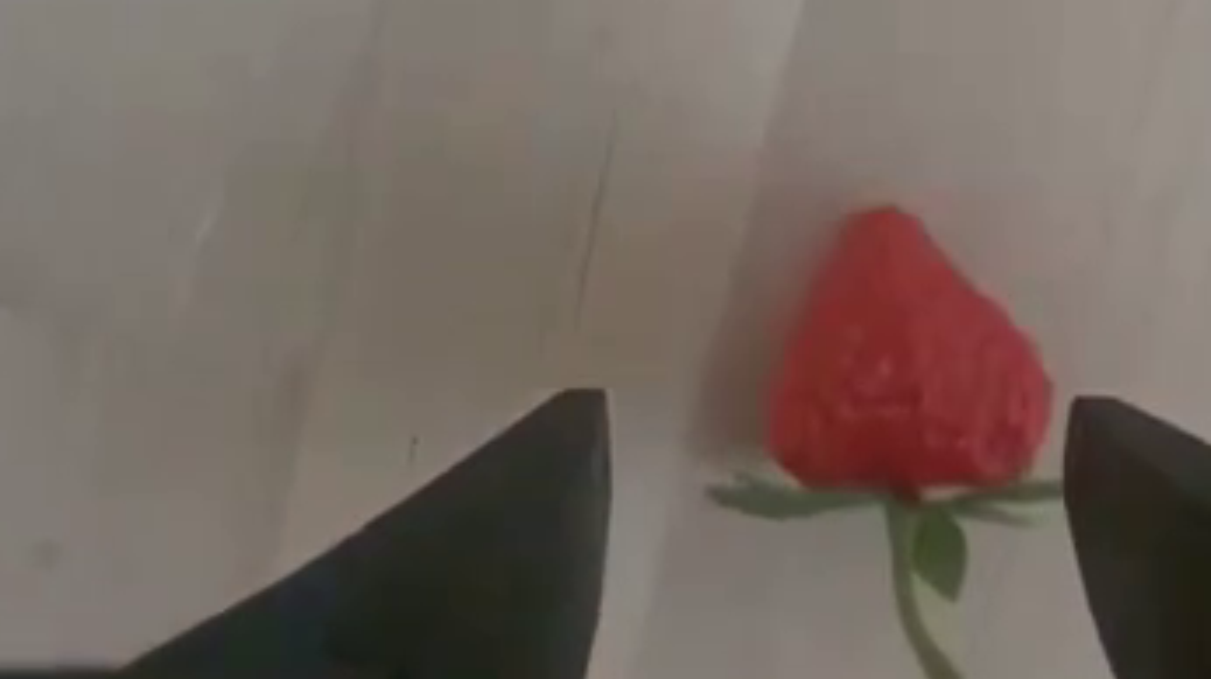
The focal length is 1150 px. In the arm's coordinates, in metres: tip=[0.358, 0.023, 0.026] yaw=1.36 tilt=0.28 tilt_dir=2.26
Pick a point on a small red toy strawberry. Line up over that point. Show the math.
Small red toy strawberry: at (908, 355)
Spot straight below the gripper: (770, 406)
Gap right in the picture: about 0.014 m
Gap up in the picture: about 0.008 m
Picture right, in the arm's axes = (cos(yaw), sin(yaw)) = (cos(1.36), sin(1.36)) = (0.209, 0.978)
Picture up, in the arm's axes = (-sin(yaw), cos(yaw)) = (-0.978, 0.209)
Move = gap right * picture right + gap up * picture up = 0.014 * (0.209, 0.978) + 0.008 * (-0.978, 0.209) = (-0.005, 0.015) m
New position = tip + move = (0.358, 0.023) + (-0.005, 0.015) = (0.353, 0.038) m
Length of the move = sqrt((-0.005)^2 + 0.015^2) = 0.016 m
Lined up already (within 0.02 m)? 0.016 < 0.02, so yes
